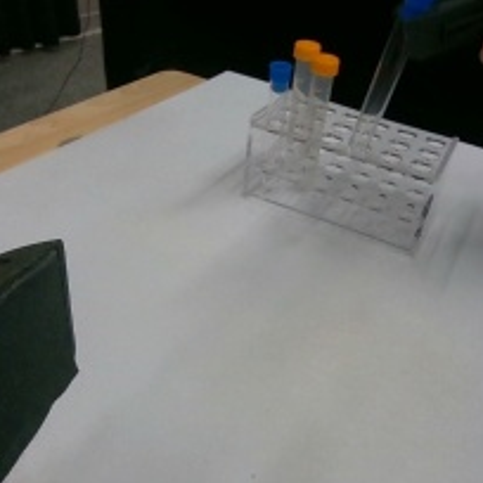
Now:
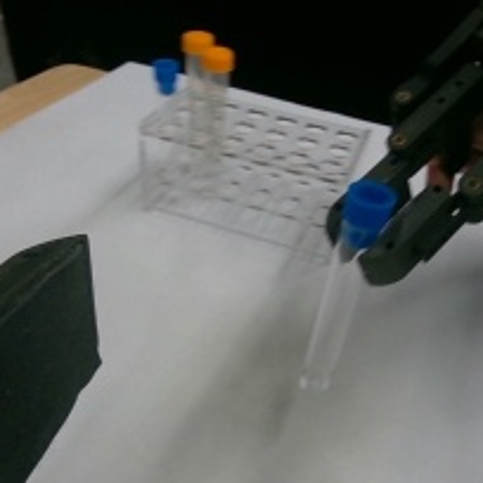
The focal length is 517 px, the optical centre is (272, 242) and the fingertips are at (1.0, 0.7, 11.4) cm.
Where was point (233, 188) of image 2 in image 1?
[327, 180]
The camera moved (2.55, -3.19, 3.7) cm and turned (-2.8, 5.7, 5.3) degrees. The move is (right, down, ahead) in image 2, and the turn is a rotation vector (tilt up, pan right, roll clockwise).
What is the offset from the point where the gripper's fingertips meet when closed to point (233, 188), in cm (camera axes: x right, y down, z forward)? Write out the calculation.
Match in image 1: (327, 180)
Lens distortion: small
Without the rotation = (327, 180) rotated by (2.8, -5.7, -5.3) degrees = (268, 152)
Parallax in y = 152 - 188 = -36 px
Pixels from centre = 152 - 242 = -90 px
Depth = (focal length * move down - pixels from centre * move ahead) / parallax = (517 * (-3.19) - (-90) * 3.7) / (-36) = (-1649.23 - (-333)) / (-36) = -1316.23 / (-36) = 36.6 cm
Right of the camera = (x - centre x) * depth / focal length = (233 - 272) * 36.6 / 517 = -2.8 cm
Down from the camera = (y - centre y) * depth / focal length = (188 - 242) * 36.6 / 517 = -3.8 cm
Offset = (right, down, depth) - fingertips = (-2.8, -3.8, 36.6) - (1.0, 0.7, 11.4) = (-3.8, -4.5, 25.2) cm
Between the fingers? no
